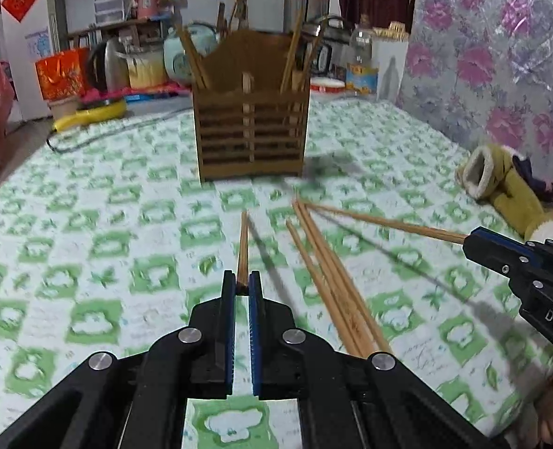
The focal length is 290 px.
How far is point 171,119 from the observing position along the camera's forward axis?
586mm

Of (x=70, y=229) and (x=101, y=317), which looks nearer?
(x=101, y=317)

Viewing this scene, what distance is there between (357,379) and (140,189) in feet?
1.134

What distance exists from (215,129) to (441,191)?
33.7 centimetres

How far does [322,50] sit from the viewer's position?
2.951 ft

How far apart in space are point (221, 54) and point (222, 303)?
344 mm

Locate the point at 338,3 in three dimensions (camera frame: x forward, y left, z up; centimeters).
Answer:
(96.5, -30.7, 94.6)

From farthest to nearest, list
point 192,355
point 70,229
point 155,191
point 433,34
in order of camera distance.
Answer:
point 433,34 → point 155,191 → point 70,229 → point 192,355

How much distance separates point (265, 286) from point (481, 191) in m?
0.350

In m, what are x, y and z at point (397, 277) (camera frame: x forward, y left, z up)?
(0.249, -0.114, -0.049)

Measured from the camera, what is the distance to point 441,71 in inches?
24.80

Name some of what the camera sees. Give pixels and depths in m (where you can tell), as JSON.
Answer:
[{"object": "slatted wooden utensil holder", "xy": [252, 132], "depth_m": 0.344}, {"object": "green-and-white patterned cloth", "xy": [54, 264], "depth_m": 0.217}, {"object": "cable", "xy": [90, 141]}]

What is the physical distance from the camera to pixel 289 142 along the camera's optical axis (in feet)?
1.220

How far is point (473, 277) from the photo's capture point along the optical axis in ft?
0.813

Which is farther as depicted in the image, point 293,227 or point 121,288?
point 293,227

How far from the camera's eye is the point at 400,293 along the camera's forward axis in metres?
0.233

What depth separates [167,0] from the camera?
1.652m

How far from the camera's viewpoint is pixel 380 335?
19.5cm
